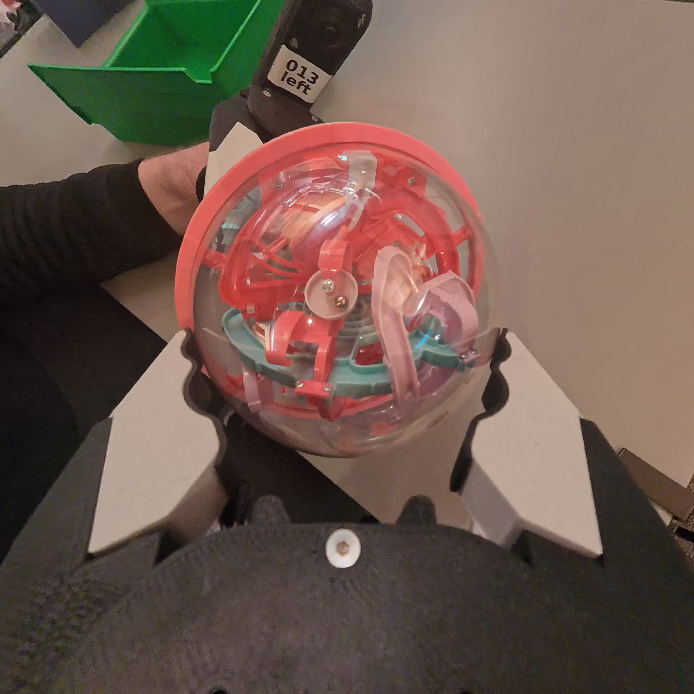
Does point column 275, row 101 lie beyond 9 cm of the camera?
yes
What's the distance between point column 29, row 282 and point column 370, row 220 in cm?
39.5
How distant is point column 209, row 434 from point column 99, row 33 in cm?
86.0
